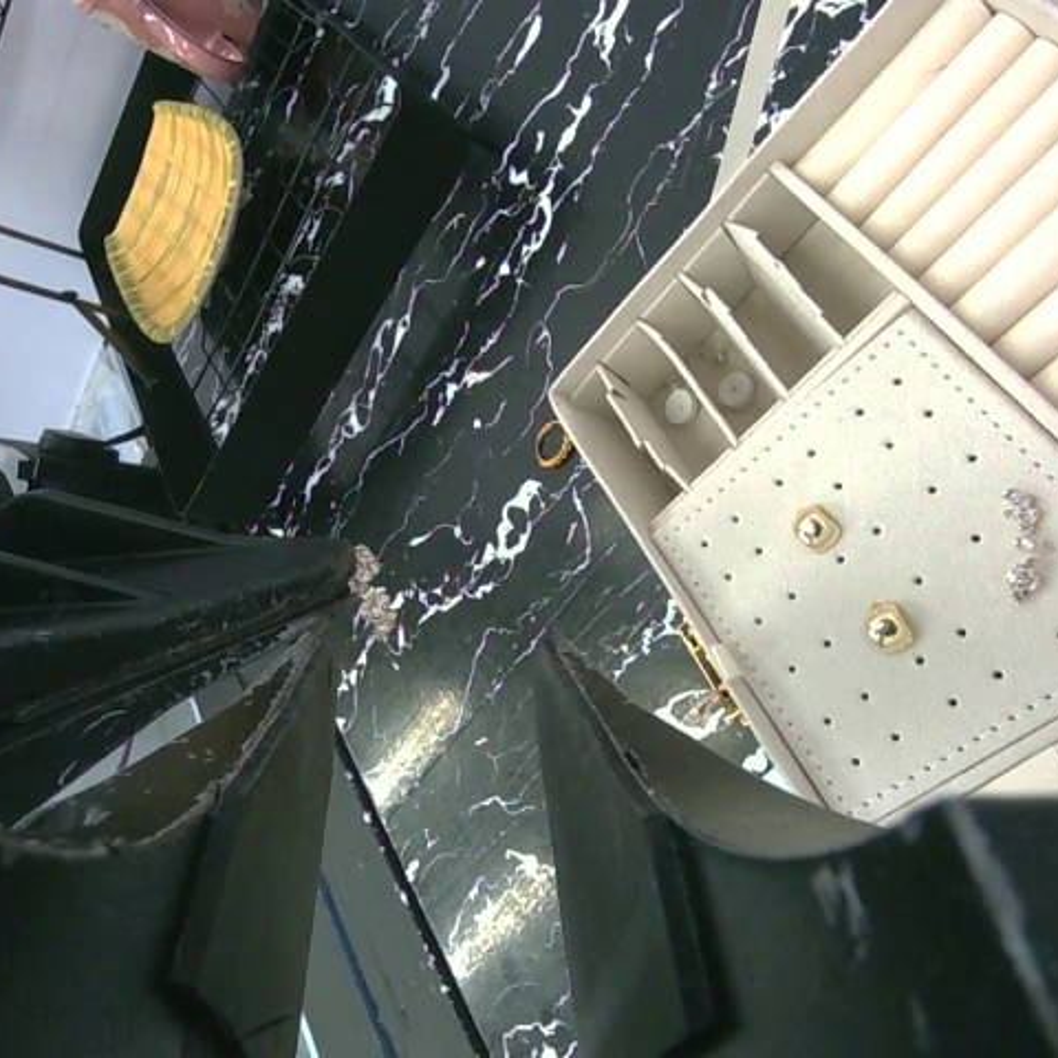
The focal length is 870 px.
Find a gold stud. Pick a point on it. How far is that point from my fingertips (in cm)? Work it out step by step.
Where the fingertips would meet: at (434, 651), depth ≈ 14.9 cm
Gold stud: at (889, 629), depth ≈ 22.0 cm
Ahead = object depth − fingertip depth = 22.0 − 14.9 = 7.1 cm
Right of the fingertips ≈ 11.5 cm
Down from the fingertips ≈ 0.4 cm
Straight-line distance = √(ahead² + right² + down²) = √(7.1² + 11.5² + 0.4²) = 13.5 cm
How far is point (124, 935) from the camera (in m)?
0.052
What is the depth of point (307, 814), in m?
0.112
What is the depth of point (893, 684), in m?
0.218
